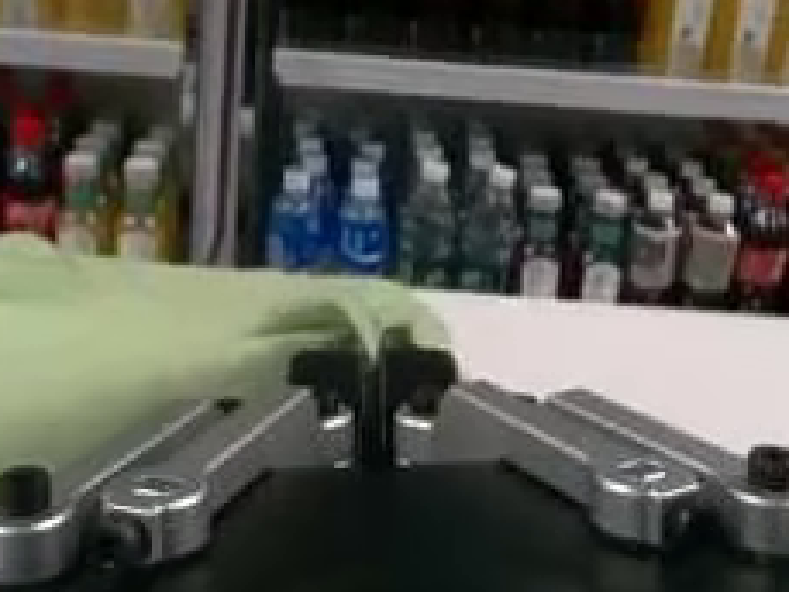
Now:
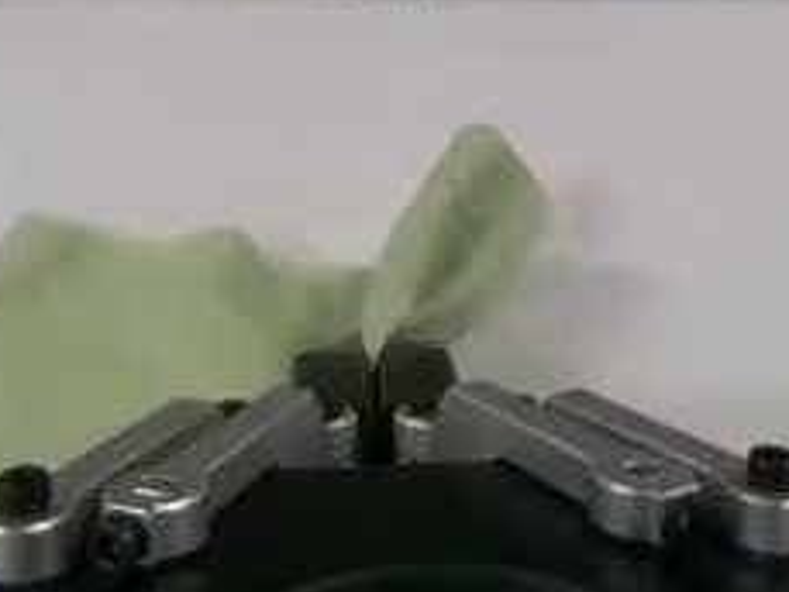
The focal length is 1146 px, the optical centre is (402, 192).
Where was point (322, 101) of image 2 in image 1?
[85, 317]
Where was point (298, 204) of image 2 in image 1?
[54, 366]
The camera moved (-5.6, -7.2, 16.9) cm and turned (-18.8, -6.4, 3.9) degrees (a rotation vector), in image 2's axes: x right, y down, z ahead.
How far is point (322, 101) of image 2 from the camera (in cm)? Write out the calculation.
In image 1: (85, 317)
Lens distortion: small
Corrected for the turn = (85, 317) rotated by (18.8, 6.4, -3.9) degrees = (213, -45)
Disparity in y = -45 - 101 = -146 px
Pixels from centre = -45 - 192 = -237 px
Depth = (focal length * move down - pixels from centre * move ahead) / disparity = (1146 * (-7.2) - (-237) * 16.9) / (-146) = (-8251.2 - (-4005.3)) / (-146) = -4245.9 / (-146) = 29.1 cm
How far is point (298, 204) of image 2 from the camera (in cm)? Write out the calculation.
In image 1: (54, 366)
Lens distortion: small
Corrected for the turn = (54, 366) rotated by (18.8, 6.4, -3.9) degrees = (190, 5)
Disparity in y = 5 - 204 = -199 px
Pixels from centre = 5 - 192 = -187 px
Depth = (focal length * move down - pixels from centre * move ahead) / disparity = (1146 * (-7.2) - (-187) * 16.9) / (-199) = (-8251.2 - (-3160.3)) / (-199) = -5090.9 / (-199) = 25.6 cm
